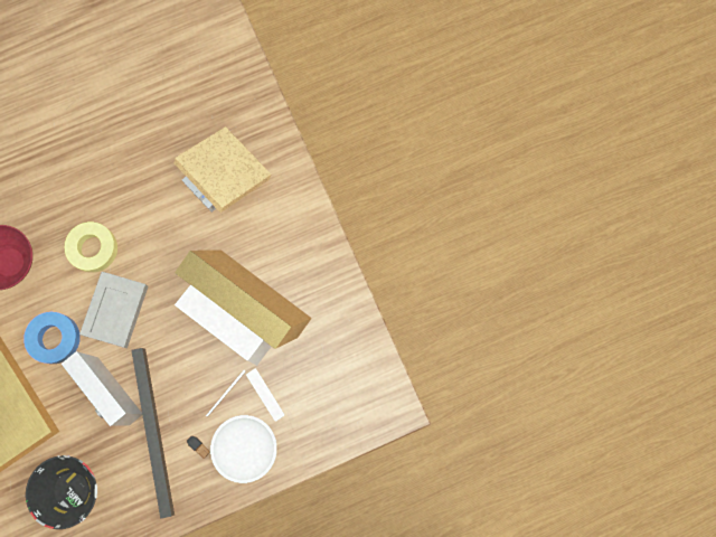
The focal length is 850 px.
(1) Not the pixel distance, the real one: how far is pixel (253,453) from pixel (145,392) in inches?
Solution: 6.2
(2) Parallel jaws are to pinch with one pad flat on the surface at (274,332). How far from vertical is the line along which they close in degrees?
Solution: 15
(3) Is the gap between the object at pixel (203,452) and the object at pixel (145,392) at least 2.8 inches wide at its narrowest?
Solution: No
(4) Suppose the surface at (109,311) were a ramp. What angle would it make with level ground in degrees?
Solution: 0
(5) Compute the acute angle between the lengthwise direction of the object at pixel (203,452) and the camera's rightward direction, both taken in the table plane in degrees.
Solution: 42
